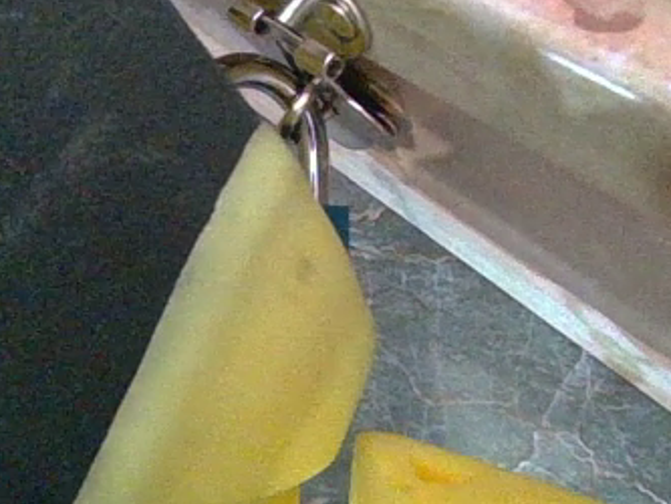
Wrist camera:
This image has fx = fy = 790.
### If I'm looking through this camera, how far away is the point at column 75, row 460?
roughly 2.3 in

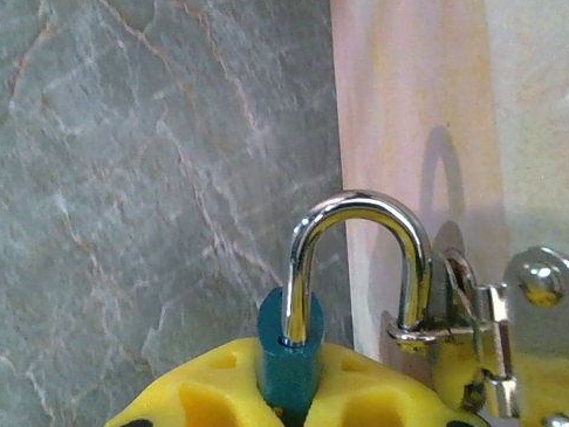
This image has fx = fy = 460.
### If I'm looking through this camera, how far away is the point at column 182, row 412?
roughly 2.7 in

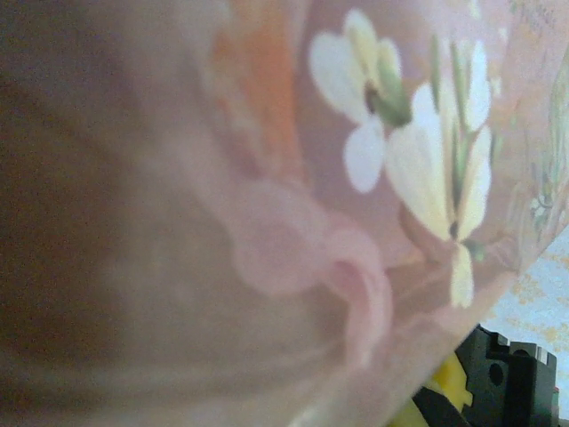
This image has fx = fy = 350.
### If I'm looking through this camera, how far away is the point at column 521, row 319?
roughly 23.9 in

